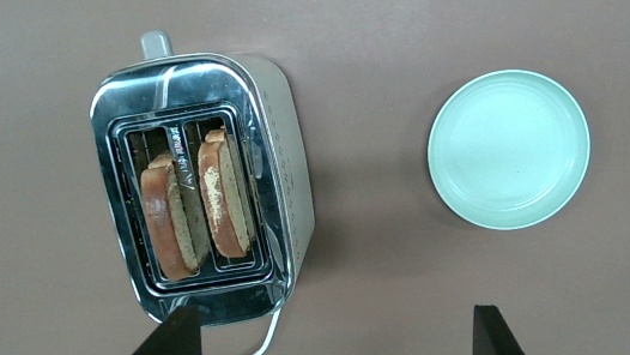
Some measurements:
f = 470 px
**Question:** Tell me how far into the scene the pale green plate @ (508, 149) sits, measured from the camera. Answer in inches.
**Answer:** 23.0

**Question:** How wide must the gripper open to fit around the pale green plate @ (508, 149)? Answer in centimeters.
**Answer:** 19.9

